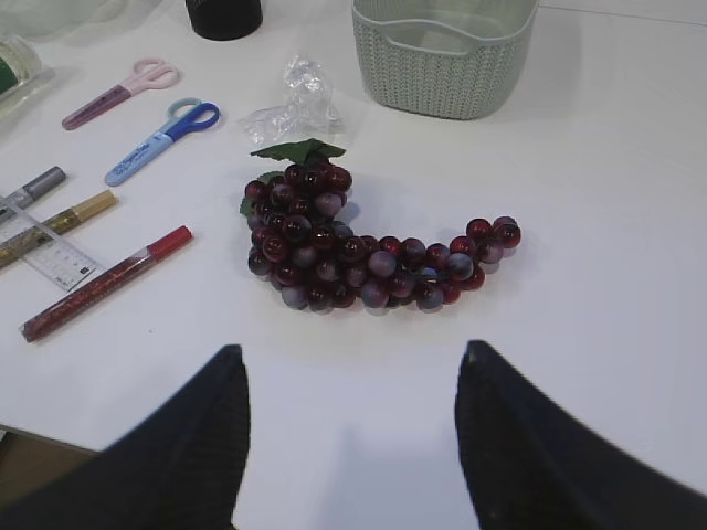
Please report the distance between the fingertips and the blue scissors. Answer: 42.7 cm.
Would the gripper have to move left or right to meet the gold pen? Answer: Left.
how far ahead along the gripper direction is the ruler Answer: 27.1 cm.
